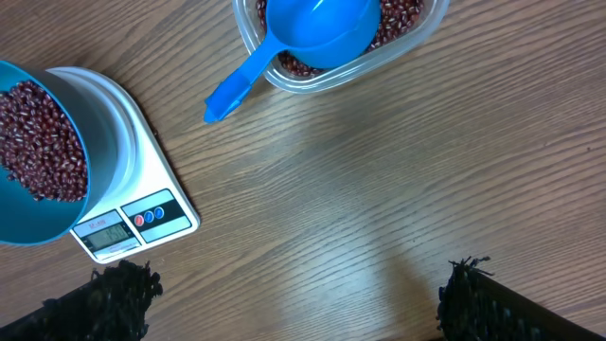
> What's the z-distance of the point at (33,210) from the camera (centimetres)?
Somewhere near 31 centimetres.
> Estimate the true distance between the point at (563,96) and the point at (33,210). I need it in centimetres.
It comes to 55 centimetres.
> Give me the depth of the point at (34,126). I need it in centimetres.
The camera is 29 centimetres from the point at (34,126).
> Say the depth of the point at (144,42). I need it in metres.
0.32 metres, roughly.
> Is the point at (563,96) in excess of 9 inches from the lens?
yes
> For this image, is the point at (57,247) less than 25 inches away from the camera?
yes
